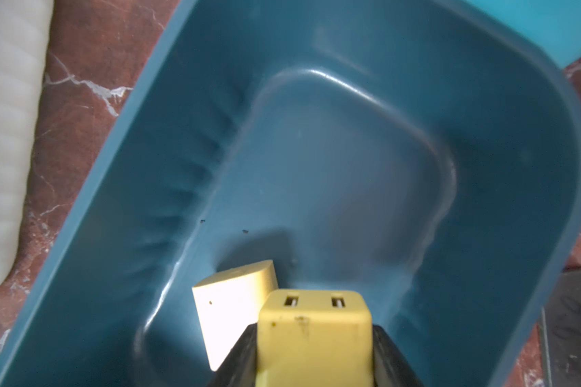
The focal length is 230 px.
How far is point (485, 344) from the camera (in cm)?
9.0
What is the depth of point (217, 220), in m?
0.145
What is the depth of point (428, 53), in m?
0.102
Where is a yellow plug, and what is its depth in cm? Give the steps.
Pixel: (314, 341)
Opposite edges: (257, 347), (372, 347)
Apparent size = 372 - 257 = 115 px
Real size ≈ 3.9 cm
Distance = focal length · real size / apparent size = 230 · 3.9 / 115 = 7.8 cm
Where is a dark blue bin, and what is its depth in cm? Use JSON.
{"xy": [361, 139], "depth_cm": 14.5}
